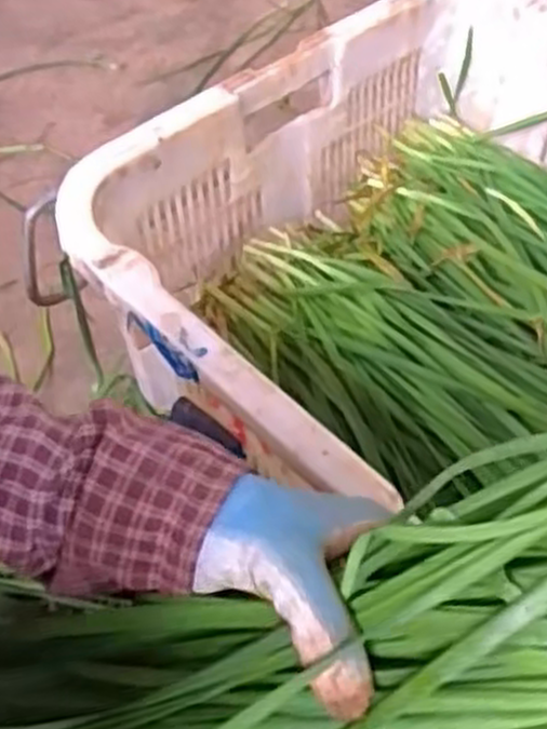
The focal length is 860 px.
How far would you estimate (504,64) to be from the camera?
0.757 metres

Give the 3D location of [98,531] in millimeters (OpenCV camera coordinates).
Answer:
(-70, 65, 365)

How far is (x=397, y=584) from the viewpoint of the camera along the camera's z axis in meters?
0.322

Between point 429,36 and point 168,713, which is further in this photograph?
point 429,36

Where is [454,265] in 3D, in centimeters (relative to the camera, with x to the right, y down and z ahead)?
(14.6, -8.2, 68.6)

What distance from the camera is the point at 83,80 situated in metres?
1.202

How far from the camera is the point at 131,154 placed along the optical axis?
1.945 feet

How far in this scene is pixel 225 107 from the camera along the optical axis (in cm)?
62.5

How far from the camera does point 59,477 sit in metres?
0.373

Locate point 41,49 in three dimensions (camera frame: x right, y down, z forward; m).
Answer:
(-0.344, -0.470, 1.239)

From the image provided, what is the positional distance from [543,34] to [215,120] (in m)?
0.314

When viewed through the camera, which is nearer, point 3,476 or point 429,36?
point 3,476

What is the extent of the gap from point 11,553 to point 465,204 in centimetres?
48.8

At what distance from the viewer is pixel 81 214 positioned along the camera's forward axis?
1.795 ft

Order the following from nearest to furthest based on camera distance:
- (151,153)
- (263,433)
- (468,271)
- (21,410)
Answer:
(21,410) → (263,433) → (151,153) → (468,271)

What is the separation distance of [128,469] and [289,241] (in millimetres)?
379

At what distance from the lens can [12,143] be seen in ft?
3.722

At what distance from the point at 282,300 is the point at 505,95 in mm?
304

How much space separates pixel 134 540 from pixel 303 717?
0.094 metres

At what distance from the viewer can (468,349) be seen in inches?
25.82

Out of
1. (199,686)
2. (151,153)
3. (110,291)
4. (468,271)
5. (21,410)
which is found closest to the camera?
(199,686)

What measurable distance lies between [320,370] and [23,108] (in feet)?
2.451

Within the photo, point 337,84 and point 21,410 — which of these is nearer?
point 21,410
